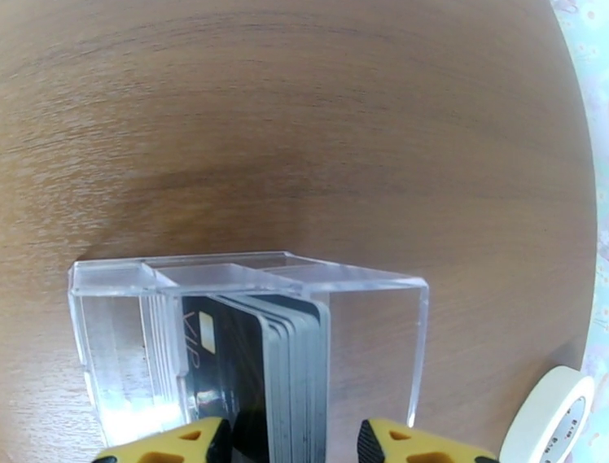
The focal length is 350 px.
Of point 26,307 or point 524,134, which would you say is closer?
point 26,307

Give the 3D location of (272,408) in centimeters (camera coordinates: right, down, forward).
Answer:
(-0.8, 4.3, 7.5)

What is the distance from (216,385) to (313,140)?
0.103 m

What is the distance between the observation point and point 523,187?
0.187m

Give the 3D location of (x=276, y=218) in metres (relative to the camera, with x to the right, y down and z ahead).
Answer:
(-0.011, -0.005, 0.139)

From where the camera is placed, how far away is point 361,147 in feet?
0.491

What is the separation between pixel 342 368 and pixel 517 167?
6.43 inches

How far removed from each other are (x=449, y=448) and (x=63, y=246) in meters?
0.148

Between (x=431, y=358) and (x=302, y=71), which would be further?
(x=431, y=358)

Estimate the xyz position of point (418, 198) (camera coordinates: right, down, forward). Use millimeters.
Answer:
(55, -16, 159)

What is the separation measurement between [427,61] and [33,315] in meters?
0.230

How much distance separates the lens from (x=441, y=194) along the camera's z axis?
0.164 m

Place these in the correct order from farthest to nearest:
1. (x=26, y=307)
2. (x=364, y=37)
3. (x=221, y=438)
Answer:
(x=364, y=37)
(x=26, y=307)
(x=221, y=438)

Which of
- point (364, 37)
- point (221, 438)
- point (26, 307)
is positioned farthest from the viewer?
point (364, 37)

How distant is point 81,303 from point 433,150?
177mm

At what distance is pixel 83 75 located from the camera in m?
0.111

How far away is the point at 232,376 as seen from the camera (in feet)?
0.283

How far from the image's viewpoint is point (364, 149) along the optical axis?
150 millimetres

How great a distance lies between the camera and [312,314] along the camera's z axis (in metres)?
0.080

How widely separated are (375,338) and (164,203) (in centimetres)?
11.2

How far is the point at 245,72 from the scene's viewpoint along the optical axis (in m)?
0.133

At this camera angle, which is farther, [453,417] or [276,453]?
[453,417]

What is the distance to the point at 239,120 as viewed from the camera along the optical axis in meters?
0.133
